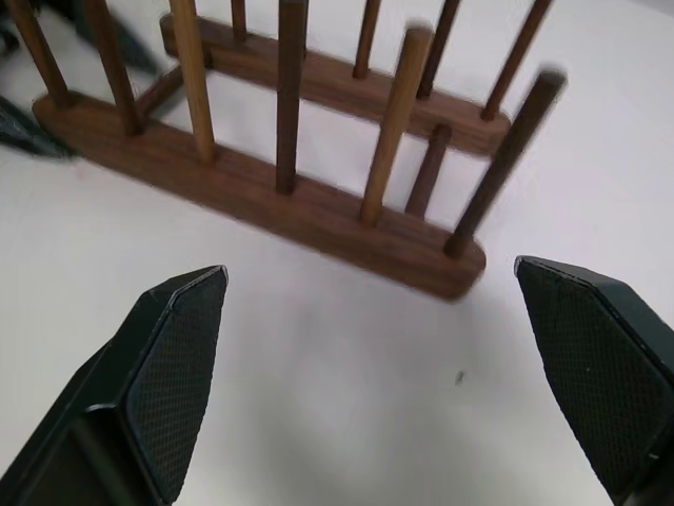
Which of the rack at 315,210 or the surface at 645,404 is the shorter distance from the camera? surface at 645,404
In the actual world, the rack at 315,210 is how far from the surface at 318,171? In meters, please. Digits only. 0.048
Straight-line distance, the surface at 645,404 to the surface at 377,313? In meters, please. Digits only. 0.107
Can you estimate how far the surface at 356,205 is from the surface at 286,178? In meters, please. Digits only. 0.030
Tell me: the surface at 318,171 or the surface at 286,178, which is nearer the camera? surface at 286,178
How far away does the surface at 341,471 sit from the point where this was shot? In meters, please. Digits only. 0.129
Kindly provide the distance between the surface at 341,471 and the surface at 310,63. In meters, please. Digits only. 0.207
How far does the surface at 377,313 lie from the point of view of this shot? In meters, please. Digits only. 0.165
